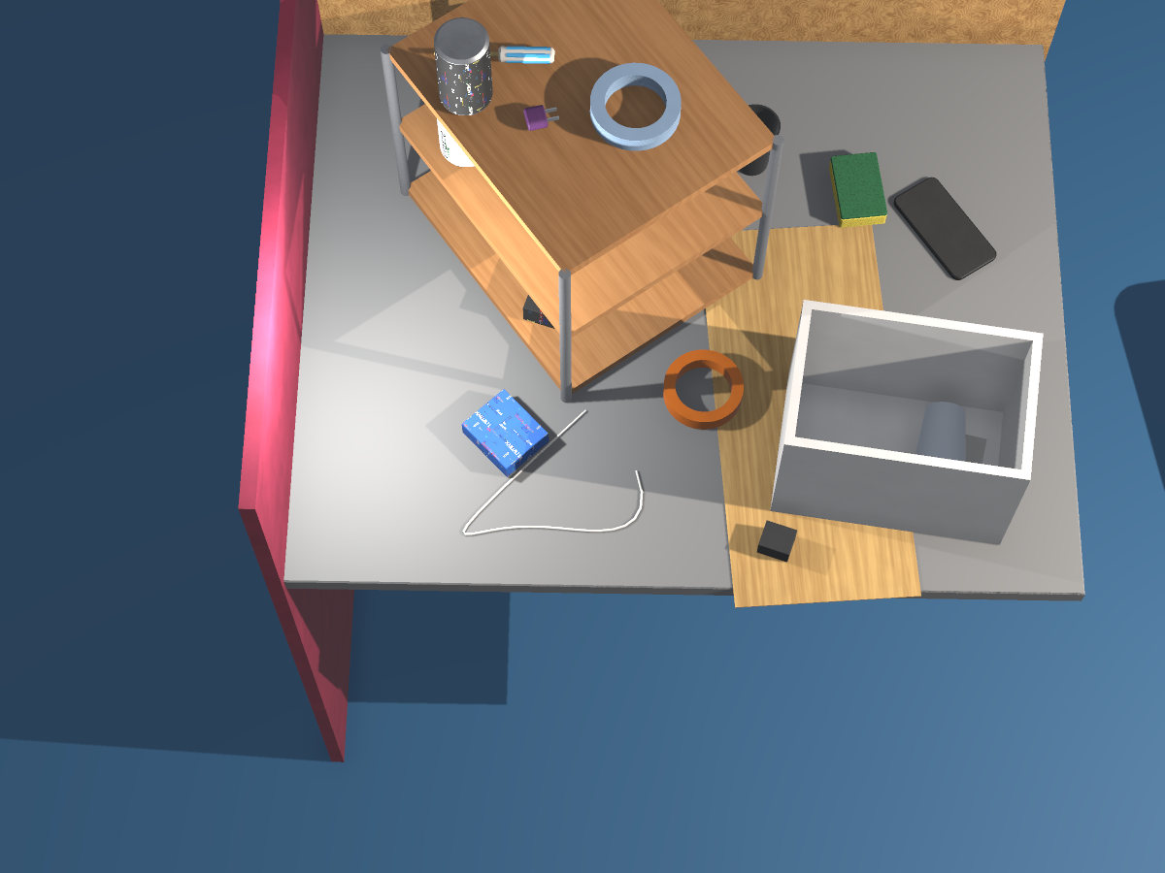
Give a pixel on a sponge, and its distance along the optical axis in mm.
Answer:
(857, 189), 3137 mm

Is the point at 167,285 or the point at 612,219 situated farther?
the point at 167,285

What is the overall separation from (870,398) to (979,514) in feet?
0.816

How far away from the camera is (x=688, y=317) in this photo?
3.087 metres

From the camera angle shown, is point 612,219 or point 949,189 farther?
point 949,189

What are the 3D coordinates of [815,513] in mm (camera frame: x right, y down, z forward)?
(302, 100, 2962)

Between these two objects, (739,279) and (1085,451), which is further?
(1085,451)

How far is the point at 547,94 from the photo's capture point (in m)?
2.817

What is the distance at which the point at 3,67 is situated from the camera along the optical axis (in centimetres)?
422.5

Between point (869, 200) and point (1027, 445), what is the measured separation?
0.509m

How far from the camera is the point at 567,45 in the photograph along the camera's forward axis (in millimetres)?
2846

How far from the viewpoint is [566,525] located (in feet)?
9.753

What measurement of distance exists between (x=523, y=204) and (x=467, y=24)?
0.733ft

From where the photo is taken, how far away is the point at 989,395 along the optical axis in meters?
2.993

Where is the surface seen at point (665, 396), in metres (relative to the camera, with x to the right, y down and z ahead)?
(0.110, -0.053, 3.020)

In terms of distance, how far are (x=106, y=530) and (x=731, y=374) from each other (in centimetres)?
132.2

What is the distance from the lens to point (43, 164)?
13.590ft

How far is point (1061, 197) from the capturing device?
4118mm
